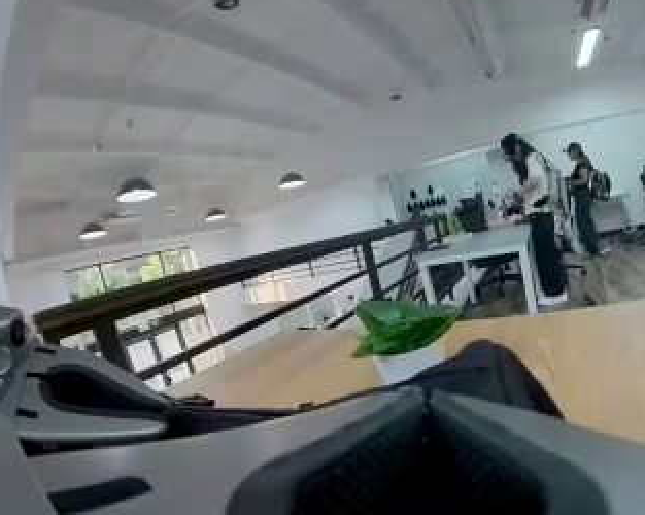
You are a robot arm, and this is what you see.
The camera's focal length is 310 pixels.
By how much does the camera's distance to the surface at x=256, y=85 exceed its distance to the surface at x=633, y=239 (m)? Tell me briefly. -> 1.88 m.
Which of the surface at x=332, y=93 and the surface at x=621, y=229 is at the greater distance from the camera? Tell me briefly. -> The surface at x=332, y=93 sits farther back.
Is the surface at x=534, y=159 farther from the camera than the surface at x=330, y=75? True or false? -> False
